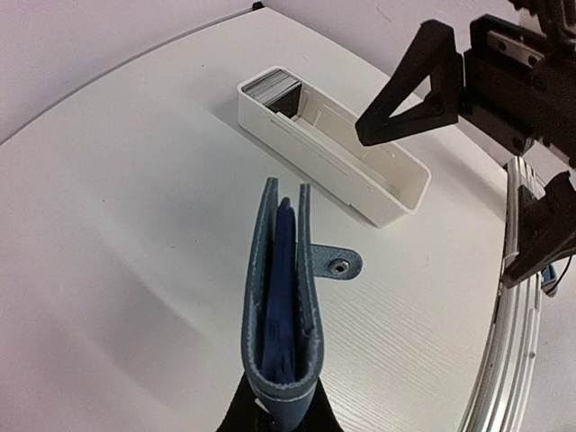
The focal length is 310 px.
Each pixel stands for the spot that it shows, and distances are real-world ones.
Compute the norm of the vector from the spot at <461, 141> to the spot at <379, 211>. roughly 36.7 centimeters
Tell me the distance between the camera and the spot at <25, 161>. roughly 29.9 centimeters
Estimate the camera's range to the spot at <71, 158>. roughly 32.1 centimeters
Camera distance of the spot at <461, 141>? roughly 56.7 centimeters
What's the depth to the spot at <39, 235>? roughly 26.6 centimeters
What's the distance from my viewpoint to the spot at <463, 382>? roughly 30.5 centimeters
From where the camera is, is the spot at <379, 211> the more distant one compared to the spot at <318, 391>? yes
